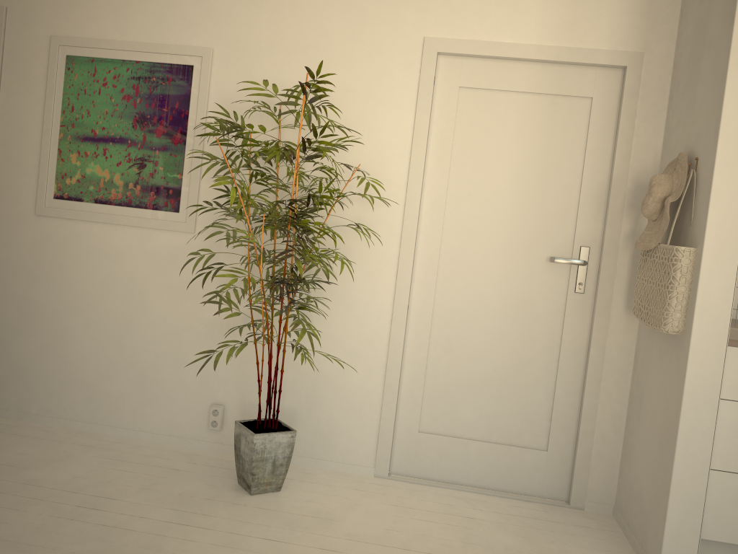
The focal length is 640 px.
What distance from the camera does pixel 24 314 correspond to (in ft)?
10.5

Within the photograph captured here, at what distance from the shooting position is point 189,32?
3.03 meters

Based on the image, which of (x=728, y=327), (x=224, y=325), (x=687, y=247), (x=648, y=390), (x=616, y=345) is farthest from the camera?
(x=224, y=325)

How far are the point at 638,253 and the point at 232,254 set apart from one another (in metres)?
1.85

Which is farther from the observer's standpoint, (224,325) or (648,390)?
(224,325)

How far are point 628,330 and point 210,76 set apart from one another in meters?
2.24

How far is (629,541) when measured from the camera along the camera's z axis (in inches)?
101

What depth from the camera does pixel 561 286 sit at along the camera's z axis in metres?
2.89

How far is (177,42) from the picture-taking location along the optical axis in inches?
120

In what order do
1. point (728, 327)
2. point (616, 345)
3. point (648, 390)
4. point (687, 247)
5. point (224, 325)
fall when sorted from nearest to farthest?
point (728, 327) → point (687, 247) → point (648, 390) → point (616, 345) → point (224, 325)

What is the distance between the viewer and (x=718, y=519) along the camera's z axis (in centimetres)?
226

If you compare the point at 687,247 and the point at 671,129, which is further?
the point at 671,129

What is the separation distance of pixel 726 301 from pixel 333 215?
1.51 metres

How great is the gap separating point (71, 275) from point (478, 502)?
221 cm

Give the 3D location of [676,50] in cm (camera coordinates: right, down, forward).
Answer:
(132, -95, 274)

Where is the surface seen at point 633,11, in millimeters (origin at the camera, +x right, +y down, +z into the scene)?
(1147, -1133, 2775)

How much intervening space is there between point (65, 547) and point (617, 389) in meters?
2.25

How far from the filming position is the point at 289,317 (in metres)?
2.84

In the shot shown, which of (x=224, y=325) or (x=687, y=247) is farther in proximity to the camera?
(x=224, y=325)

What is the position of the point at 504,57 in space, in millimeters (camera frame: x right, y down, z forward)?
(606, -957, 2849)

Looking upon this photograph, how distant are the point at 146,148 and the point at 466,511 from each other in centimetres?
221

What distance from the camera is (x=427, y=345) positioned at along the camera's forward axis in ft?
9.73

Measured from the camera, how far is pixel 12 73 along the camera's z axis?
3.15 metres
